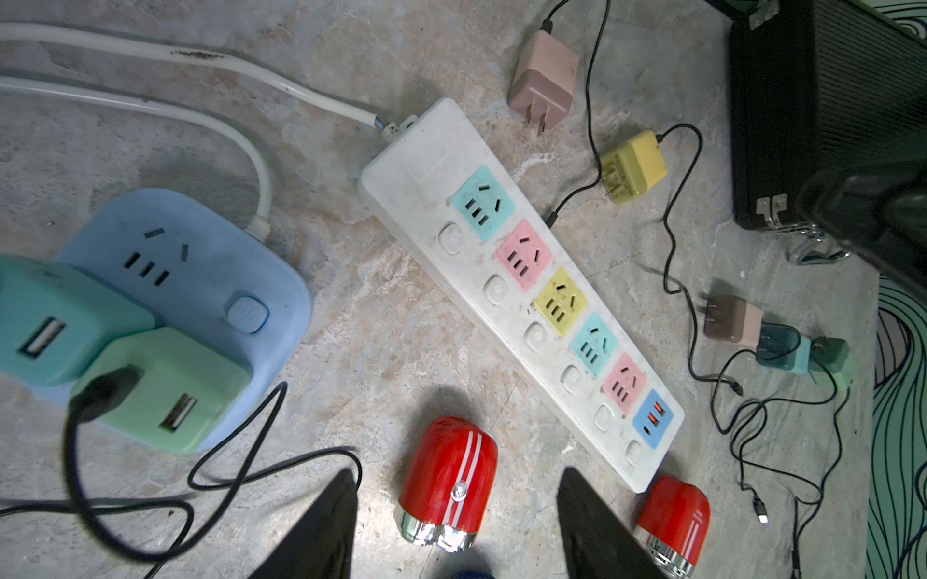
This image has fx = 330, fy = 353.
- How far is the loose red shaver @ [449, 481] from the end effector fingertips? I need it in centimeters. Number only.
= 11
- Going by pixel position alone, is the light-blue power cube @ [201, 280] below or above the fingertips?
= above
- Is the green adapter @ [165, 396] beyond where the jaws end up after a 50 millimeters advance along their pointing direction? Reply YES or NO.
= NO
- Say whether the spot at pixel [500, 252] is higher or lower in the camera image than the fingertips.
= higher
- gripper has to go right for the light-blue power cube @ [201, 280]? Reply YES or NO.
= NO
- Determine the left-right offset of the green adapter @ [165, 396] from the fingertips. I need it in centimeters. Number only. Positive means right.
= -10
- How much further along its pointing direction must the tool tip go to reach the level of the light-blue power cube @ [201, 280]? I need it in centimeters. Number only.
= 8
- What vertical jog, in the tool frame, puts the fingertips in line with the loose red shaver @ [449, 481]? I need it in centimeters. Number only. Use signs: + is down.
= 9
